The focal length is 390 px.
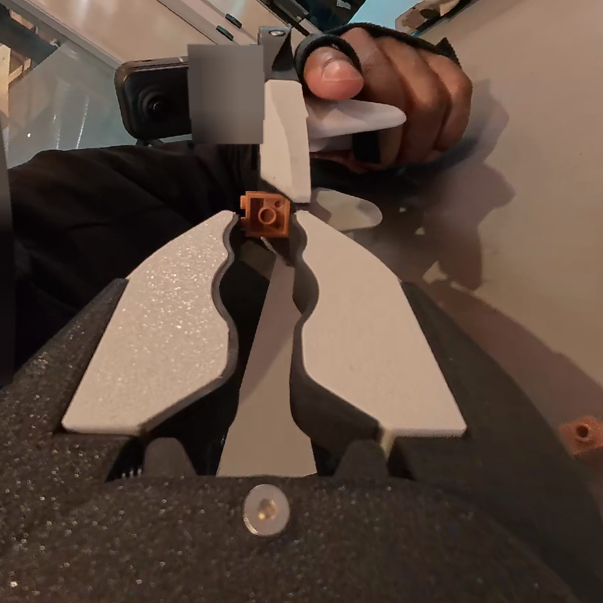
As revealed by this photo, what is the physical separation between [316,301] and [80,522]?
5.8 centimetres

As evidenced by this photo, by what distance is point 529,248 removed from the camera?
0.558ft

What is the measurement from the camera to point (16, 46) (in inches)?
85.25

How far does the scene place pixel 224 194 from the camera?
428 millimetres

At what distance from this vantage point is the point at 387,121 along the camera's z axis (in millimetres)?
148

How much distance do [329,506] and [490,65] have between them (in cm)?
28.8

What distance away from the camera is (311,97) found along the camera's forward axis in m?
0.15

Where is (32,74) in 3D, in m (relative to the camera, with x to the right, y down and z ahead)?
(-1.788, -1.501, 2.179)

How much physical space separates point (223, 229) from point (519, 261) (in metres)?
0.13

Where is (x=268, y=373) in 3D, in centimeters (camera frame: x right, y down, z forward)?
(-2.9, 5.2, 31.2)

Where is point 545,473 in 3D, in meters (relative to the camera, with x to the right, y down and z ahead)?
(0.036, 0.025, 0.067)

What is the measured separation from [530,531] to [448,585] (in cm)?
1.7

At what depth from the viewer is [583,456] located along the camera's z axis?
0.425 feet

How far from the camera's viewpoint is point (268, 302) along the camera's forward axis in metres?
0.37

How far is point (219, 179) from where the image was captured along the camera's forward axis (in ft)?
1.39

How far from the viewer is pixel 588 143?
167 millimetres

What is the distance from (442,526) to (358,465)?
13mm
